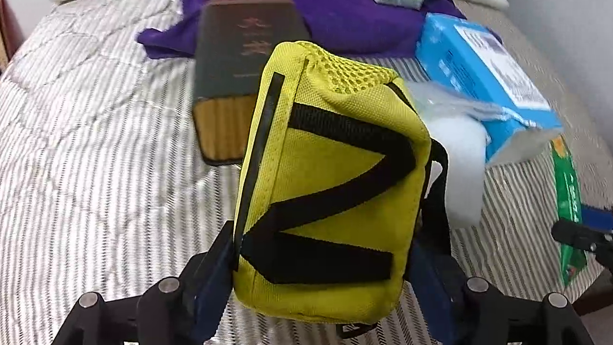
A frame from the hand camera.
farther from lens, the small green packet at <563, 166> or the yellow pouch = small green packet
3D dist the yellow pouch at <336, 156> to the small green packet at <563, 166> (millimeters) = 184
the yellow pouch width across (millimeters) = 61
